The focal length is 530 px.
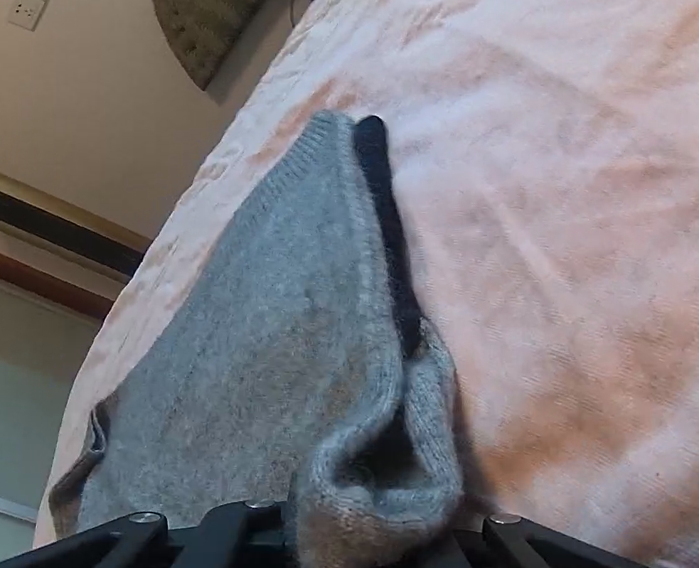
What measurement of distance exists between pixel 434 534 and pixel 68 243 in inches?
50.74

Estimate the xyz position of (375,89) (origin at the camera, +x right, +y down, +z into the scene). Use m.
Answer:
(0.014, -0.098, 0.255)

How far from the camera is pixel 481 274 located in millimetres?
135

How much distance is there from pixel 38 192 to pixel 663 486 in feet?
4.47

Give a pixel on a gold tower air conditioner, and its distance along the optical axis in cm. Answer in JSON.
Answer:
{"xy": [43, 216], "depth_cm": 111.4}

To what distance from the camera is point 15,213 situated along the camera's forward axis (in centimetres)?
108.6

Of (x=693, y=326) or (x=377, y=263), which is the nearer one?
(x=693, y=326)

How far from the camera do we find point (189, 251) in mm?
440

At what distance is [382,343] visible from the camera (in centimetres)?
12.9

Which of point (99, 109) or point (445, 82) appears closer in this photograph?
point (445, 82)

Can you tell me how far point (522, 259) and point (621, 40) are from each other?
0.07 metres

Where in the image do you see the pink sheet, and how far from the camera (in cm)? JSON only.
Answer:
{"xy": [647, 165], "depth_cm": 10.2}

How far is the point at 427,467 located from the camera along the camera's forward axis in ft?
0.32

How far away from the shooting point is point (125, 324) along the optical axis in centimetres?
56.1

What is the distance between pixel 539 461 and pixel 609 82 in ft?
0.32

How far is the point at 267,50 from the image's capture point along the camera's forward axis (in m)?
1.21

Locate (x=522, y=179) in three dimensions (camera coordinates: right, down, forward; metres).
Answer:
(0.046, -0.029, 0.136)

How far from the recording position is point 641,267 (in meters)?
0.10

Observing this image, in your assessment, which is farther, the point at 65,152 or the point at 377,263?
the point at 65,152
